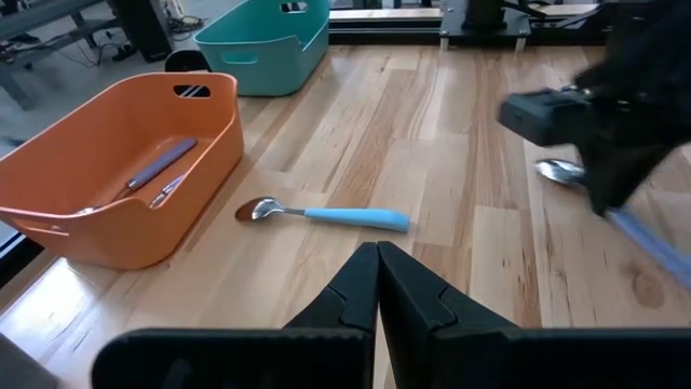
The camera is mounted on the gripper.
1. Say the depth of pixel (174,29). Measure in centimetres.
343.1cm
2. Say the depth of pixel (485,235). Measure in centimetres.
27.2cm
3. Give the depth of pixel (242,40) relative to the camera. Measure in centimetres.
54.5cm
4. Identify whichever of pixel (534,223) and pixel (286,133) lies farther from the camera.
Pixel (286,133)
